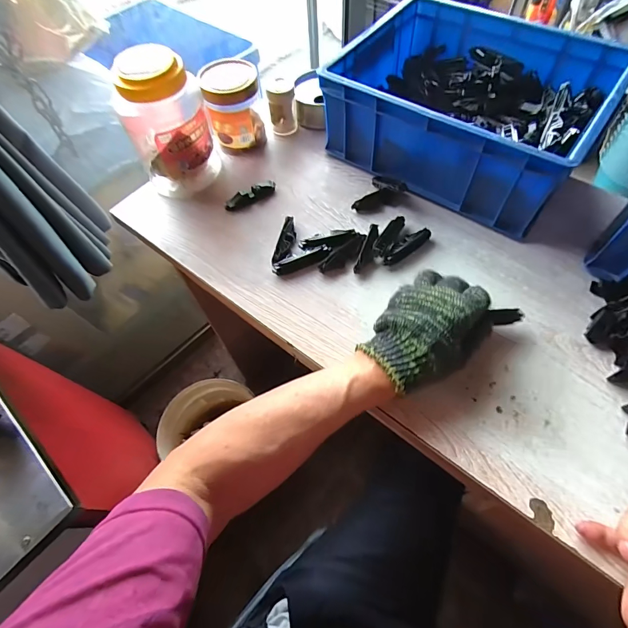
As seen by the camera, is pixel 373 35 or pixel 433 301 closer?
pixel 433 301

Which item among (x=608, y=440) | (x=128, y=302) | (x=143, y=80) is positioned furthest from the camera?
(x=128, y=302)

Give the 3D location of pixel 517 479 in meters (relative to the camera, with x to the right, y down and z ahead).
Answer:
(0.197, 0.159, 0.356)

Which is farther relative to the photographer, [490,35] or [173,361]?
[173,361]

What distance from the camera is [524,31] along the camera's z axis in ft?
1.73

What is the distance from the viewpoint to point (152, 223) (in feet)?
1.80

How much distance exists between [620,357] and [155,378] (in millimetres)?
1161

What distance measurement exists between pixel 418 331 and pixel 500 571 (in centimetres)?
80.4

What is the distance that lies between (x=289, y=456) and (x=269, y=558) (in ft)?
2.45

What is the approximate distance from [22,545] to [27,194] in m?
0.42

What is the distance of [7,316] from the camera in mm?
930

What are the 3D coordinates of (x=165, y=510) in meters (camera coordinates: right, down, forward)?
(-0.110, 0.145, 0.272)

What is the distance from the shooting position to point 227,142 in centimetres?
58.7

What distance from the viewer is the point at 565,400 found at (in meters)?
0.39

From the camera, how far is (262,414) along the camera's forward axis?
0.34m

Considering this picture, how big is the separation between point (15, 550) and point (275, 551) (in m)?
0.68

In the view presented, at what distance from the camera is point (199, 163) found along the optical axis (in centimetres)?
54.4

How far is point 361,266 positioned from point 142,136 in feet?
1.23

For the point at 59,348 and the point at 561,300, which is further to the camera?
the point at 59,348

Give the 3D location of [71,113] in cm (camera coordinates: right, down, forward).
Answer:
(-57.8, -47.7, 87.6)

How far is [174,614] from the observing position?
0.739 feet

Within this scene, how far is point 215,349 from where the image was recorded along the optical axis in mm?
1253

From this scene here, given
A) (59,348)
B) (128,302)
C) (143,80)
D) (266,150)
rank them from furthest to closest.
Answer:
(128,302) → (59,348) → (266,150) → (143,80)
